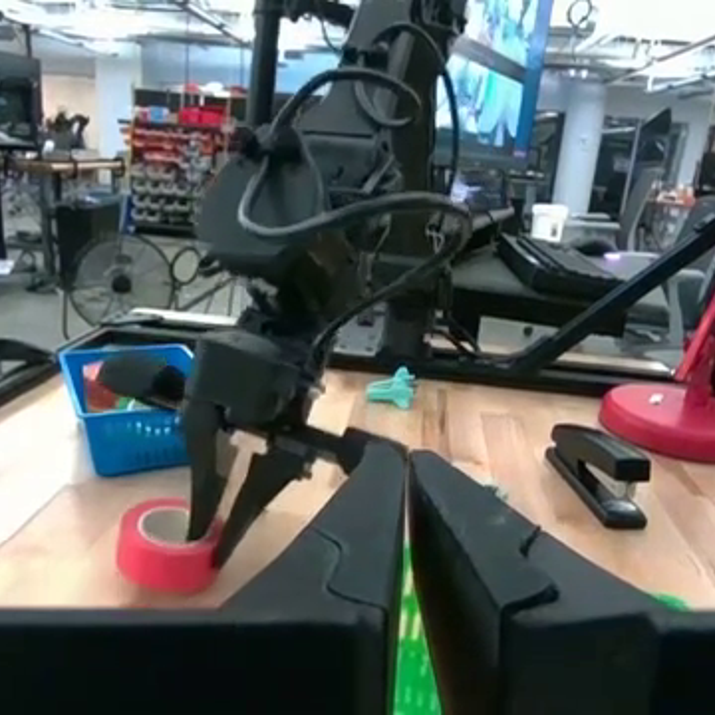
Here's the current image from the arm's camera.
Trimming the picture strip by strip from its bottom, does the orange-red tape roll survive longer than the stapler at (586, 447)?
no
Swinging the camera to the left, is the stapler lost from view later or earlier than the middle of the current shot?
earlier
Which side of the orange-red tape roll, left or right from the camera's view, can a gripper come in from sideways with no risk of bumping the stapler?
left
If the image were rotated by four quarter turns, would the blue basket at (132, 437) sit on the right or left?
left
